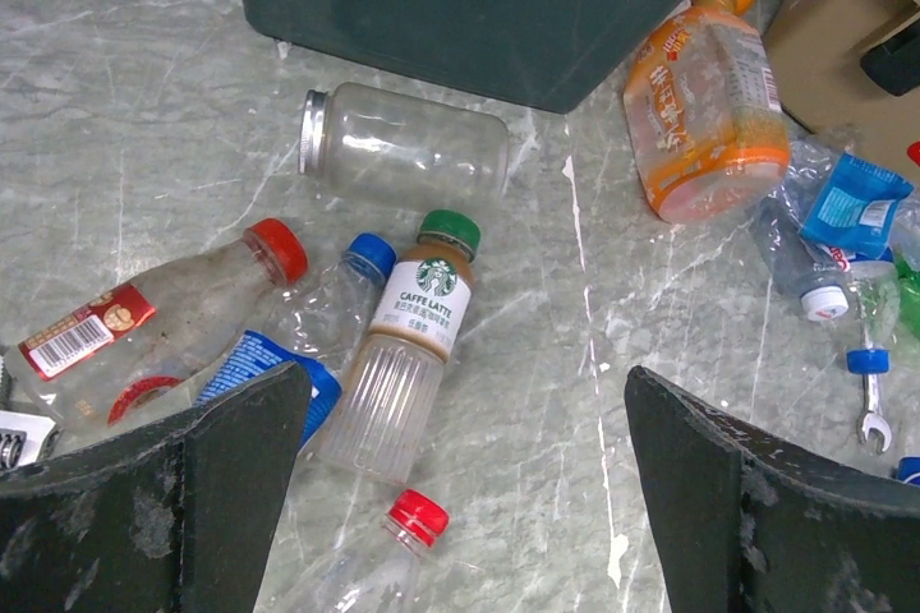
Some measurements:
Which should a helper touch first if told to work through the objects from right to left in this photo, the white cap near (826, 305) or the blue cap near (371, 254)?
=> the white cap
Tap the white cap near (826, 305) on its side farthest from the blue cap near (371, 254). Does it scoot right or left as the camera sees it?
=> left
